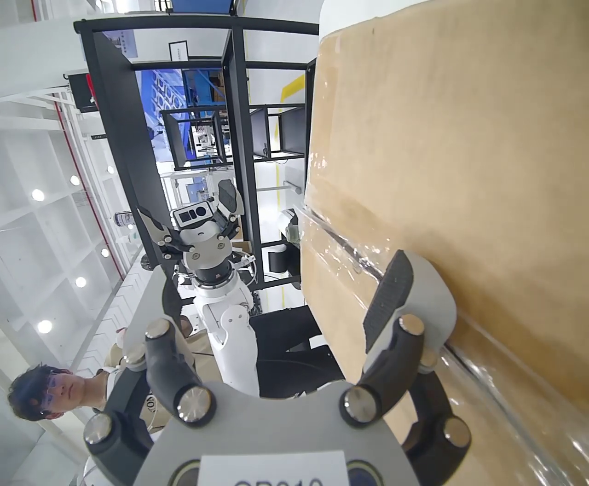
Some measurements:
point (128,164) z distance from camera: 22.5 inches.
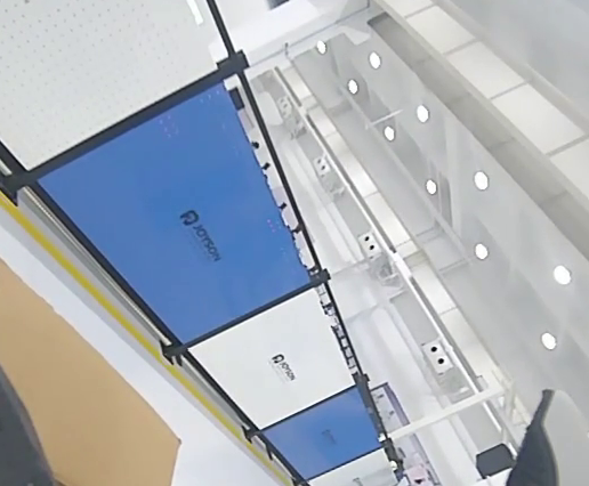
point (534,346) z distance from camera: 368.3 inches.
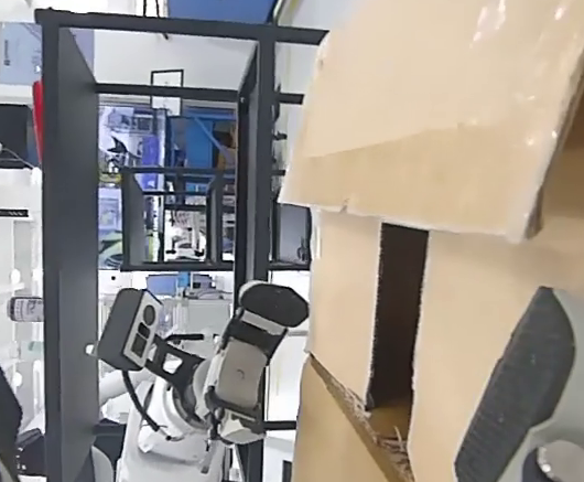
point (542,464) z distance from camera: 2.7 inches.
